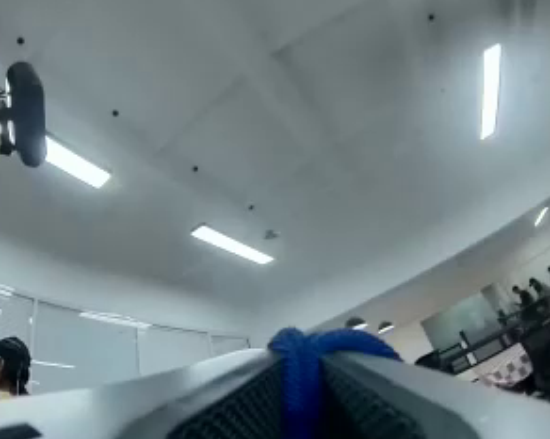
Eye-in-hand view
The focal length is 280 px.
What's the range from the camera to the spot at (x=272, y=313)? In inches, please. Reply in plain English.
Looking through the camera, the spot at (x=272, y=313) is about 187.1 in away.
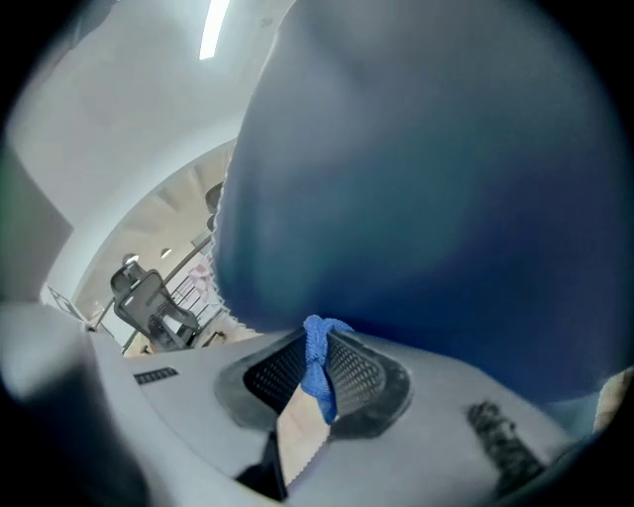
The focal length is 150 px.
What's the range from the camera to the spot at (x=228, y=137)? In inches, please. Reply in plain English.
Looking through the camera, the spot at (x=228, y=137) is about 77.8 in away.
